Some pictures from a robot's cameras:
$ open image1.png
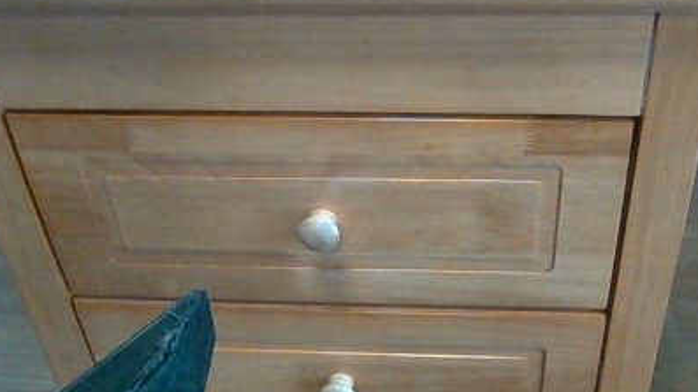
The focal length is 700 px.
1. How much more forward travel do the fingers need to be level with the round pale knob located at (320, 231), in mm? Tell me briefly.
Approximately 267 mm.
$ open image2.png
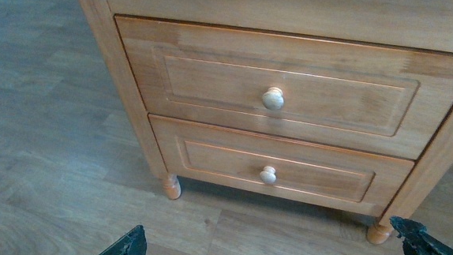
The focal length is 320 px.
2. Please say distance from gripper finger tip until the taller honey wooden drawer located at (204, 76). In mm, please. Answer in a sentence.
That's about 309 mm.
